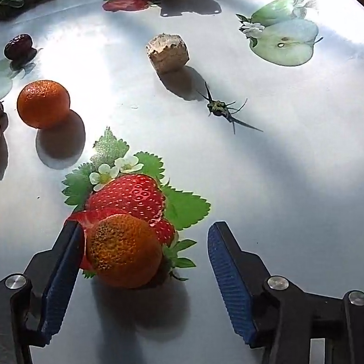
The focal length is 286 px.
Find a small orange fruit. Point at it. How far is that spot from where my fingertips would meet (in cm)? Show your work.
Where the fingertips would meet: pixel (146, 230), depth ≈ 12.9 cm
Small orange fruit: pixel (124, 250), depth ≈ 10.3 cm
Ahead = object depth - fingertip depth = 10.3 - 12.9 = -2.6 cm
Right of the fingertips ≈ -0.9 cm
Down from the fingertips ≈ 0.0 cm
Straight-line distance = sqrt(ahead^2 + right^2 + down^2) = sqrt((-2.6)^2 + (-0.9)^2 + 0.0^2) = 2.8 cm
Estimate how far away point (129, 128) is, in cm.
17.3
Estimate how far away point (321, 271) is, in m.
0.103
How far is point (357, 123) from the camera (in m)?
0.132
